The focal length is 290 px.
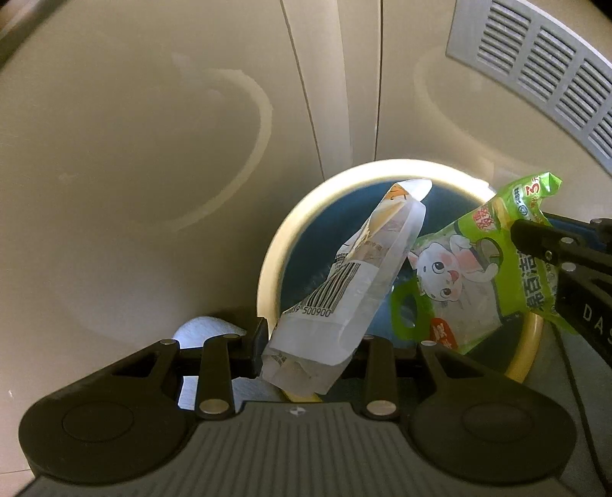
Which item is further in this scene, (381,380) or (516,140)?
(516,140)

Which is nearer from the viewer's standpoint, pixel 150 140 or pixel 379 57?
pixel 150 140

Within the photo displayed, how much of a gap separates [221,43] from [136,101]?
6.4 cm

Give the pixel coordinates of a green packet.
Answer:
(459,268)

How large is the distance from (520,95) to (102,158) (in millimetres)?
308

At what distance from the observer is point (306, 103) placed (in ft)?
0.80

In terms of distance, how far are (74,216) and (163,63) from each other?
0.10m

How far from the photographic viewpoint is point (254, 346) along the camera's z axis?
4.11 inches

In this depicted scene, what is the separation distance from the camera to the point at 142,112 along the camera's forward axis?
0.416ft

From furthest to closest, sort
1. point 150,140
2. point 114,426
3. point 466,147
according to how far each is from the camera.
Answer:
point 466,147 > point 150,140 > point 114,426

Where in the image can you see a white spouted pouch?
(344, 275)

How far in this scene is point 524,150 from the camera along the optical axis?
199mm

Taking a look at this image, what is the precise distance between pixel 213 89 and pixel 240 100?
0.093 ft

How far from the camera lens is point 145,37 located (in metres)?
0.10

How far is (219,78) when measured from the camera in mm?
154

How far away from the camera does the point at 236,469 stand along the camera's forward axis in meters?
0.04

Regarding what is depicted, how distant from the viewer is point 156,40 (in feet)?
0.33

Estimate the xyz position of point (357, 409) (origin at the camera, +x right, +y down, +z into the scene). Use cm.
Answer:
(1.3, 3.6, 6.0)

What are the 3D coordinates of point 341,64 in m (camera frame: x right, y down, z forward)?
(0.039, -0.198, 0.239)
